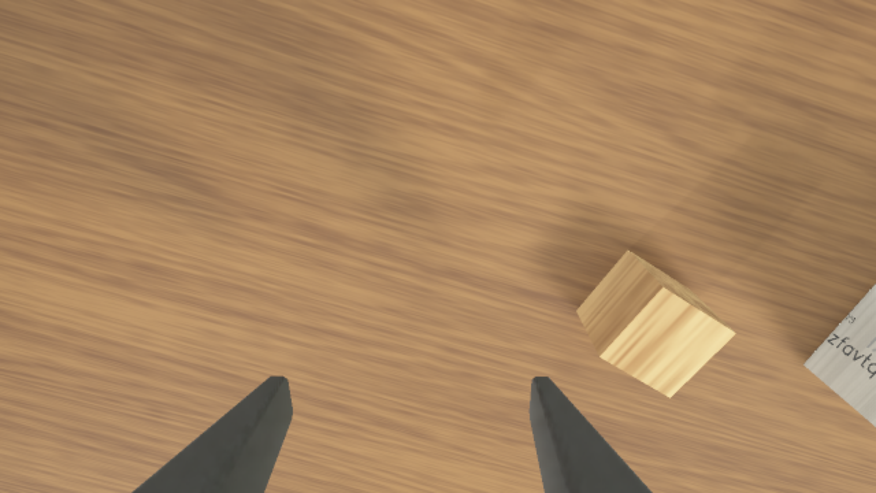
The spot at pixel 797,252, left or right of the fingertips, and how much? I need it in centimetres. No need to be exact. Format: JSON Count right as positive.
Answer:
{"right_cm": 12}
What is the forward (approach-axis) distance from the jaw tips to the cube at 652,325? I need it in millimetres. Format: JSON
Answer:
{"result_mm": 19}
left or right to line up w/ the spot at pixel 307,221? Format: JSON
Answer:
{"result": "left"}
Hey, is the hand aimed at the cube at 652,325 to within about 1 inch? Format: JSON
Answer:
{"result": false}
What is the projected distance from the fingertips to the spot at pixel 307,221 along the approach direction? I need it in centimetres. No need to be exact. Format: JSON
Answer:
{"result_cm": 5}
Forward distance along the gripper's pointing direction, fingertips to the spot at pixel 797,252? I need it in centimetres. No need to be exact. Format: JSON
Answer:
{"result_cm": 5}
